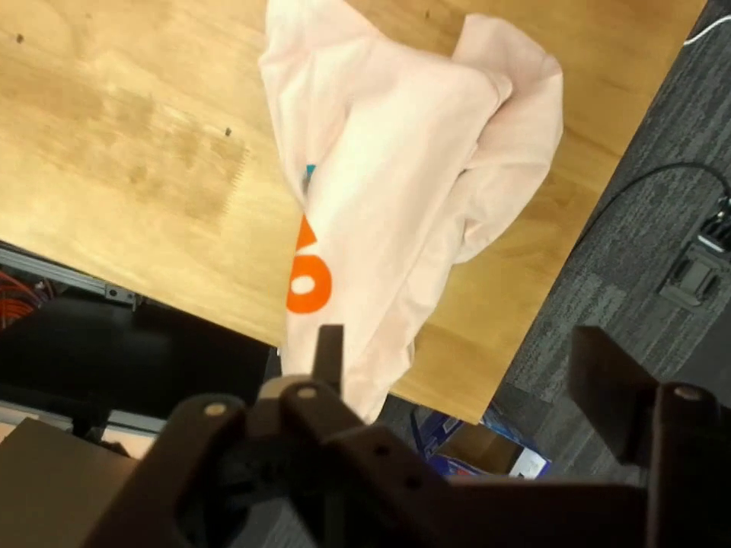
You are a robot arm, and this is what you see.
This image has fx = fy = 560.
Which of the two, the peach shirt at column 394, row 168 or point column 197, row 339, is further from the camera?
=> Point column 197, row 339.
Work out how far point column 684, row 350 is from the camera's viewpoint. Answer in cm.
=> 152.6 centimeters.
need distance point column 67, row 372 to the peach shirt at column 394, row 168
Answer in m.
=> 0.805 meters.
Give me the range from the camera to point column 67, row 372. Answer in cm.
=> 94.5 centimeters.
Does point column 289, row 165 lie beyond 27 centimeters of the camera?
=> Yep.
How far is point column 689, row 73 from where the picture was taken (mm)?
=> 1326 millimeters.
